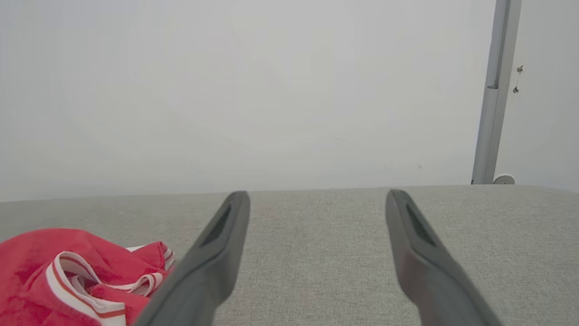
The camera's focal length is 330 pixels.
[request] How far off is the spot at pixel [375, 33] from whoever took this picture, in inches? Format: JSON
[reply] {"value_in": 20.6}
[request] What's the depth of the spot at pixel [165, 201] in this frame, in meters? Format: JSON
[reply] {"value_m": 0.512}
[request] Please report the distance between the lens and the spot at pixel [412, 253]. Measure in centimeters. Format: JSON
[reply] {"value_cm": 8.0}
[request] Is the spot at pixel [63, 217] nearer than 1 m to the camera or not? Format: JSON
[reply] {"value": true}
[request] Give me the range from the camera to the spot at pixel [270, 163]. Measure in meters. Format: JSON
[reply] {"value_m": 0.638}
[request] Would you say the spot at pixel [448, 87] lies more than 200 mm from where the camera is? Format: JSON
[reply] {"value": true}
